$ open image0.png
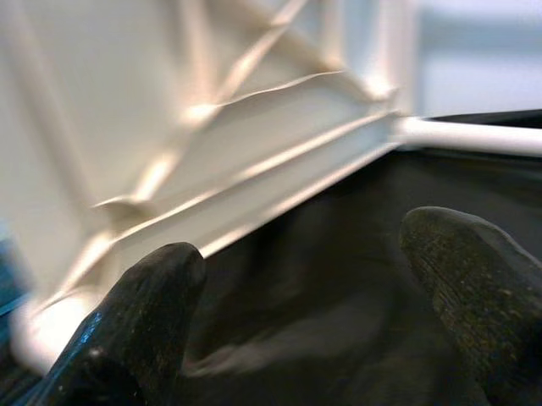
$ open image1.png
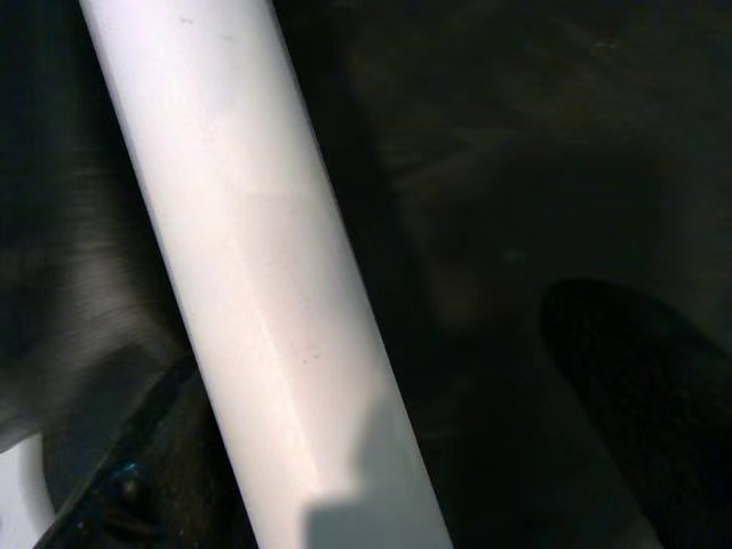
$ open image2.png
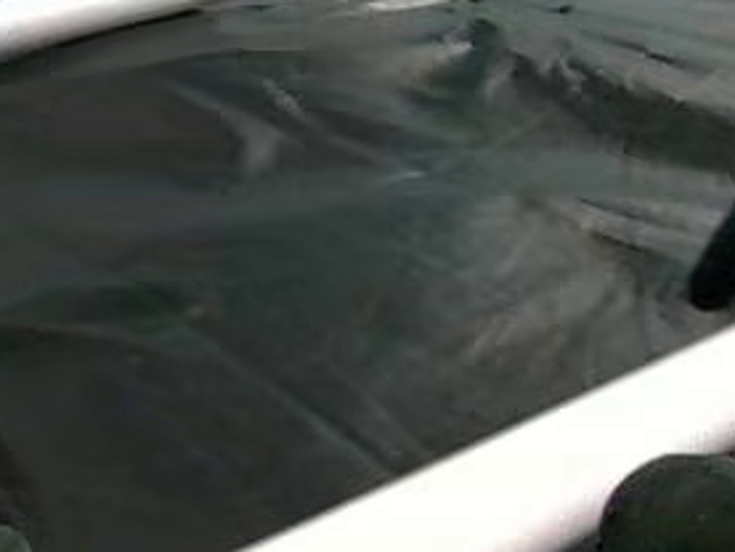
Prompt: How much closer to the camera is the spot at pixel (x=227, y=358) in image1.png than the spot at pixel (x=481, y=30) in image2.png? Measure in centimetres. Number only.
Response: 63.1

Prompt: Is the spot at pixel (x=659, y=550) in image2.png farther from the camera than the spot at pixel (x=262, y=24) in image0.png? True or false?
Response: False

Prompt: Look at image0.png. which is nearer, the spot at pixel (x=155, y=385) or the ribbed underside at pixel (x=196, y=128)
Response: spot at pixel (x=155, y=385)

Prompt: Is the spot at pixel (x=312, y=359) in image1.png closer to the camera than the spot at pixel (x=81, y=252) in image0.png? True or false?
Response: True

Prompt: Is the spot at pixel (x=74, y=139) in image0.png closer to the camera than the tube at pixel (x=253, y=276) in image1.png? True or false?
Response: False

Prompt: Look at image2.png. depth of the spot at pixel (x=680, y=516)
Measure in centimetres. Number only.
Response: 9.4

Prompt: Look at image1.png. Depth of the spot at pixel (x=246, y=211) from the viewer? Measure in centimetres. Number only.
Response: 7.6

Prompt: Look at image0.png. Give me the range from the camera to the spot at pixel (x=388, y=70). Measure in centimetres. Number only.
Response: 39.4

